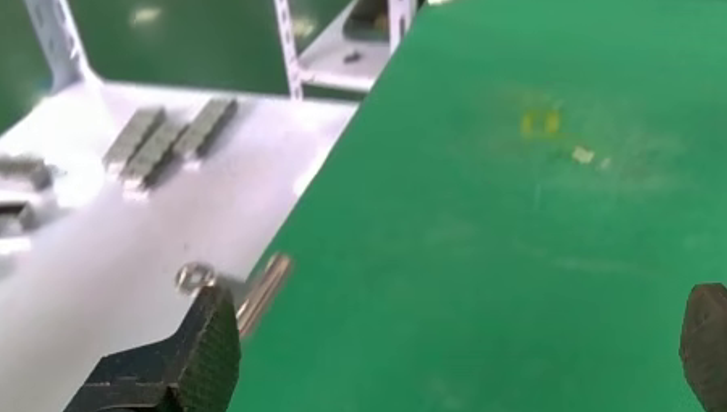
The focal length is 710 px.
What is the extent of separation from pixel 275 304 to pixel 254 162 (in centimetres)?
34.2

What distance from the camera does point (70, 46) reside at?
89.4 centimetres

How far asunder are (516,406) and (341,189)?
0.221m

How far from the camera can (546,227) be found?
47.5 centimetres

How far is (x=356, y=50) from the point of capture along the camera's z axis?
1625 millimetres

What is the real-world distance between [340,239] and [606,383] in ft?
0.649

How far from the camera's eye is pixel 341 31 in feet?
5.589

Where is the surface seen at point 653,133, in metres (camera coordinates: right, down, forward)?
(0.233, -0.058, 0.554)

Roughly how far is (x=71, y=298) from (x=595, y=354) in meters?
0.431

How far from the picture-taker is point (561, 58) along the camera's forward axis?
659mm

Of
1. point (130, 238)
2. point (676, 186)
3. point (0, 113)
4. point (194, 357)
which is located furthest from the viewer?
point (0, 113)

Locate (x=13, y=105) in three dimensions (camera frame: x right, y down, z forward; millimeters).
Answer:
(-1087, -308, 2290)

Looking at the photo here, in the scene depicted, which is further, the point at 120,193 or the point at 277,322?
the point at 120,193

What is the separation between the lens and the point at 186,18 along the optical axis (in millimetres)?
2761

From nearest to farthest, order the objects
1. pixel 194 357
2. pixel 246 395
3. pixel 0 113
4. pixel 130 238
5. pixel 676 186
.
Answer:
1. pixel 194 357
2. pixel 246 395
3. pixel 676 186
4. pixel 130 238
5. pixel 0 113

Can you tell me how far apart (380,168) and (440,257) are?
0.361ft

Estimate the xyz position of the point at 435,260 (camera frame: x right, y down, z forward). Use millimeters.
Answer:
(47, 36, 455)

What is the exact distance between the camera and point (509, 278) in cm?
43.8

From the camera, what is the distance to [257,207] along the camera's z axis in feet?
2.275

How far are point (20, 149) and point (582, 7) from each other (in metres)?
0.625

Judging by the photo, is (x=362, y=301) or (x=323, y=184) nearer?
(x=362, y=301)

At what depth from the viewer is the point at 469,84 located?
2.079ft

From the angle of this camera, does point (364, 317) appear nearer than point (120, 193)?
Yes
